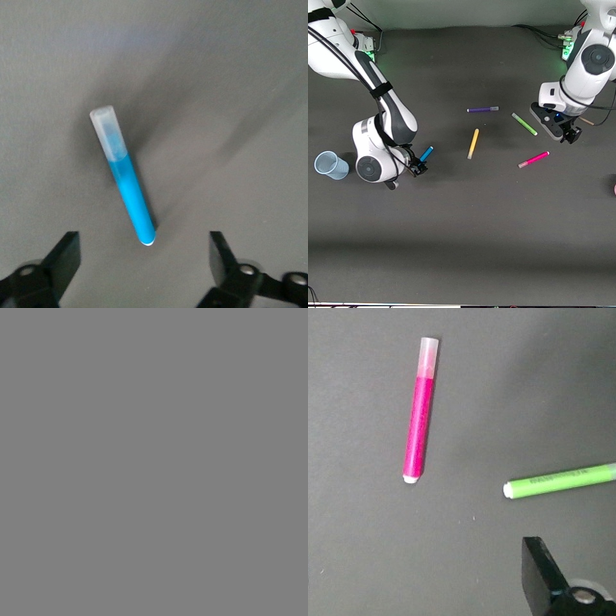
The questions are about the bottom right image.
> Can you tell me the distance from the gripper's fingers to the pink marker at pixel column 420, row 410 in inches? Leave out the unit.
7.5
